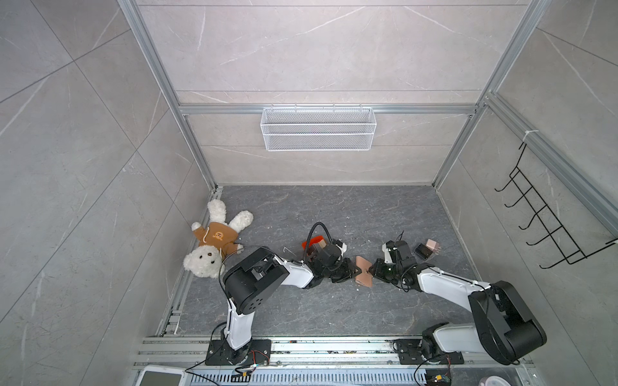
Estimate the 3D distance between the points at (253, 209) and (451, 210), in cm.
98.9
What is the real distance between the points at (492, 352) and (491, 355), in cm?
1.0
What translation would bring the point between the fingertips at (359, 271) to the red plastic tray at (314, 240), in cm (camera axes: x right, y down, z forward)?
-16.9, -10.3, 9.0
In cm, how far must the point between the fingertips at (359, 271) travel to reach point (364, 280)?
4.1
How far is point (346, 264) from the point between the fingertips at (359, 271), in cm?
10.6
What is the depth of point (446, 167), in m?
1.16
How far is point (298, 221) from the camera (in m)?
1.08
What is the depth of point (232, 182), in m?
1.26
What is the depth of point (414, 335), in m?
0.79
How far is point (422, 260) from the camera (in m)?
0.95
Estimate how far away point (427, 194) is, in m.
1.20
